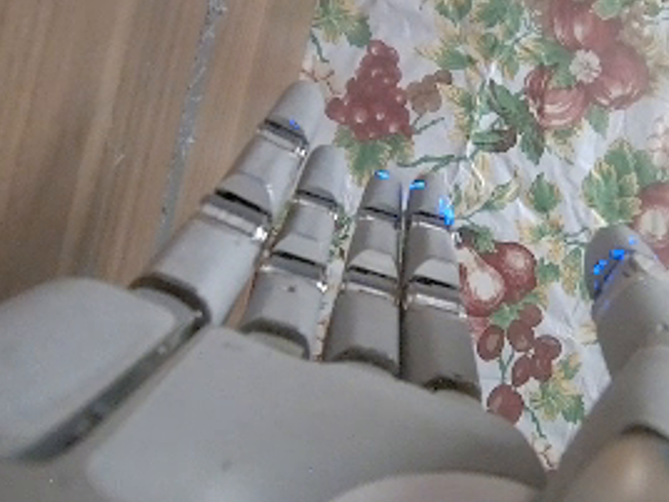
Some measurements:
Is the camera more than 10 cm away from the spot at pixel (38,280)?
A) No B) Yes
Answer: B
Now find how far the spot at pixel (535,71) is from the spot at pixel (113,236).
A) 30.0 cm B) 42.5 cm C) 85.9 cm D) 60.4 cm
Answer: B
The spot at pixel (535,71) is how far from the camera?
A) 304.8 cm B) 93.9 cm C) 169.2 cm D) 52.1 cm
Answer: D
